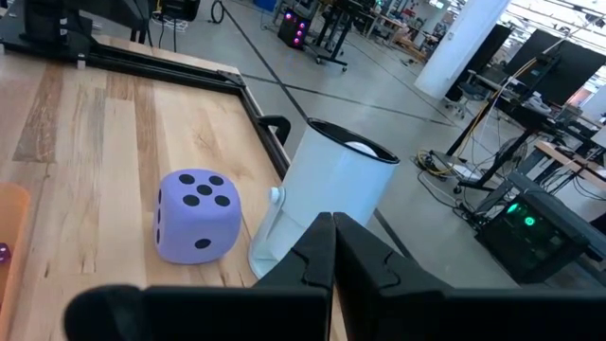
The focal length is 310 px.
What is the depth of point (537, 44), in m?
2.68
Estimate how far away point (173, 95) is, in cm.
62.3
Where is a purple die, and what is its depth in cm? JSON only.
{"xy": [199, 211], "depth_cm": 31.0}
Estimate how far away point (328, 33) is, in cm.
488.8
